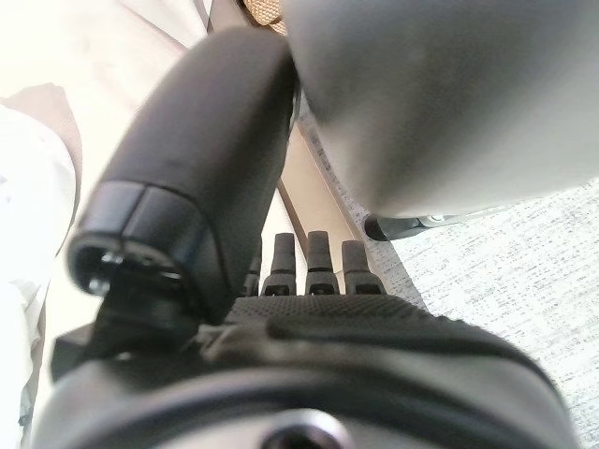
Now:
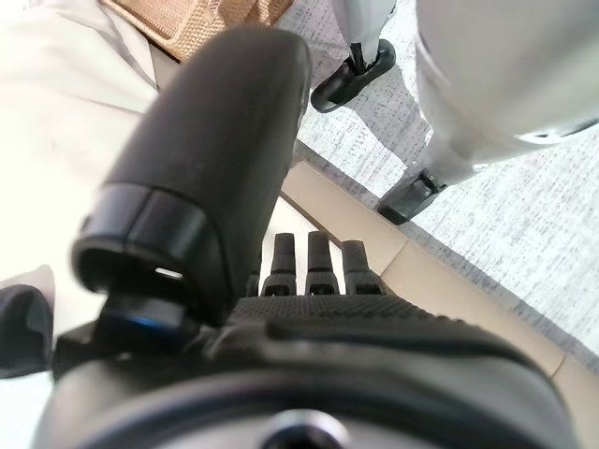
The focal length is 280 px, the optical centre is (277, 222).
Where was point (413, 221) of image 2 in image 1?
[391, 243]
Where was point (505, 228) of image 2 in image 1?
[469, 286]
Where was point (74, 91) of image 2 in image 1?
out of view
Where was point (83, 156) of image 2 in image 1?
[99, 53]
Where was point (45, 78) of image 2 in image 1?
out of view
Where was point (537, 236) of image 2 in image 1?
[494, 306]
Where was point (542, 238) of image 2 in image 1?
[497, 309]
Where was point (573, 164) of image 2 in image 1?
[563, 257]
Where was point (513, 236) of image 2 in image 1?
[473, 296]
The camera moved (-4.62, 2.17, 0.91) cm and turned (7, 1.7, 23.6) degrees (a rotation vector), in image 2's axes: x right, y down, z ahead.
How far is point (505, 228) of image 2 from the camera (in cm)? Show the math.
In image 1: (469, 286)
Lens distortion: small
Corrected for the turn = (469, 286) rotated by (-7, -1.7, -23.6) degrees = (477, 239)
Shift in x = 477 - 505 = -28 px
Pixels from centre = 477 - 277 = 200 px
Depth = (focal length * move right - pixels from centre * move ahead) / shift = (280 * (-4.62) - 200 * 0.91) / (-28) = (-1293.6 - 182) / (-28) = -1475.6 / (-28) = 52.7 cm
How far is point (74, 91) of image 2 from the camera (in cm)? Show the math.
In image 1: out of view, so can't triangulate
Depth ≈ 39.3 cm
